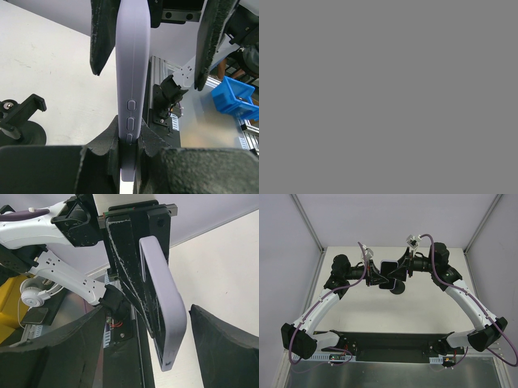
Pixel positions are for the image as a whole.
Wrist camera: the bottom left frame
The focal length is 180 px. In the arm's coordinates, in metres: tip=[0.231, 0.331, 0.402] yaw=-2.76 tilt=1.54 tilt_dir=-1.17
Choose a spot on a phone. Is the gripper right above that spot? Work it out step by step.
Phone: pixel (164, 309)
Going straight down, the gripper lands at: (215, 385)
Offset right in the image ≈ 0.027 m (as if seen from straight overhead; perspective puts the point's pixel left of the landing spot)
Offset up in the image ≈ -0.027 m (as if seen from straight overhead; perspective puts the point's pixel above the landing spot)
Image right, in the arm's axes = (cos(yaw), sin(yaw)) = (cos(-2.76), sin(-2.76)) = (-0.928, -0.372)
Image up, in the arm's axes = (-sin(yaw), cos(yaw)) = (0.372, -0.928)
Move = offset right × image right + offset up × image up = 0.027 × (-0.928, -0.372) + (-0.027) × (0.372, -0.928) = (-0.035, 0.015) m
Goal = tip + move = (0.231, 0.331) + (-0.035, 0.015) = (0.196, 0.346) m
Distance to move = √((-0.035)² + 0.015²) = 0.038 m
Lined up (within 0.02 m)? 0.038 ≥ 0.02, so no
